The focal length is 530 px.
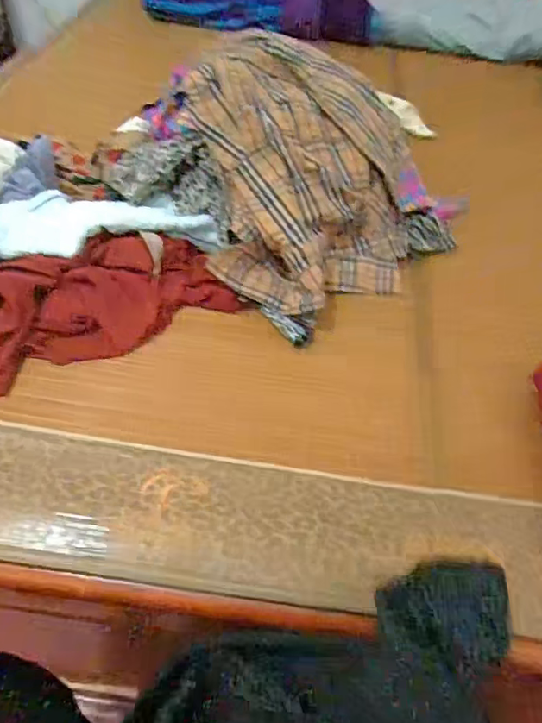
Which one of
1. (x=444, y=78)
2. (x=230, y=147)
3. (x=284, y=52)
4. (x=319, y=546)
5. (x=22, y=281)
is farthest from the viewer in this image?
(x=444, y=78)

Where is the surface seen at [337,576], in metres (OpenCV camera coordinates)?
(0.061, 0.198, 0.489)

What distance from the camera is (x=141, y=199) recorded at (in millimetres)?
726

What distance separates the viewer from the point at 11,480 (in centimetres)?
52.2

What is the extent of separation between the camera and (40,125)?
1.113m

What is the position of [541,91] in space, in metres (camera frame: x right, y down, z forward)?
(0.699, -0.697, 1.375)

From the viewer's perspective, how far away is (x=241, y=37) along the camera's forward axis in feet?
2.592

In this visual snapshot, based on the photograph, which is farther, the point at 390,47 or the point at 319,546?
the point at 390,47

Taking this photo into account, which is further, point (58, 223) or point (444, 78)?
point (444, 78)

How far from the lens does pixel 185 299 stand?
68.7 cm

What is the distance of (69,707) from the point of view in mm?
540

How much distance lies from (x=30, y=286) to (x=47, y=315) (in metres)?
0.039

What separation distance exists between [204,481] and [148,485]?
0.180 ft

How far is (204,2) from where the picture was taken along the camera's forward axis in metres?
1.450

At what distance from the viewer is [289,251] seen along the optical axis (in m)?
0.649

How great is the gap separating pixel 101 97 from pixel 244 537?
1121mm

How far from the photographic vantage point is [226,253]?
68.4 centimetres

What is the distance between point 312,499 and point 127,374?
265mm

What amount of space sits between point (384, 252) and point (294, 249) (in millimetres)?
175

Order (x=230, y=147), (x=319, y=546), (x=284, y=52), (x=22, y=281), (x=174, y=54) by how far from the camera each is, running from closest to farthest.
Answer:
(x=319, y=546), (x=22, y=281), (x=230, y=147), (x=284, y=52), (x=174, y=54)

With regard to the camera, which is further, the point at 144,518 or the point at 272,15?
the point at 272,15

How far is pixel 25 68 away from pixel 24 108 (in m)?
0.144

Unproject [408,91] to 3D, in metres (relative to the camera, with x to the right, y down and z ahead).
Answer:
(0.388, -0.762, 1.498)
